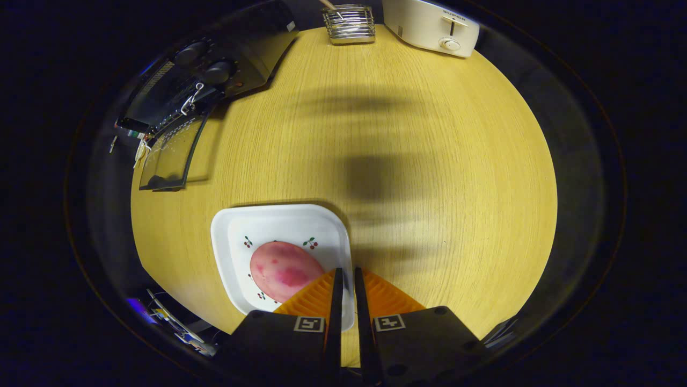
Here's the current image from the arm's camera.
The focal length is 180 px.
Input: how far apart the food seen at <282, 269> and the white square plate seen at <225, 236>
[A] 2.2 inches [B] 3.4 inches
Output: B
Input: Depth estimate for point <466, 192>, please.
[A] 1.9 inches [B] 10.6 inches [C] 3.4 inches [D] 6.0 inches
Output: D
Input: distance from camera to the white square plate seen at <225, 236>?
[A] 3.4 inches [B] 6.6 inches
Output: B
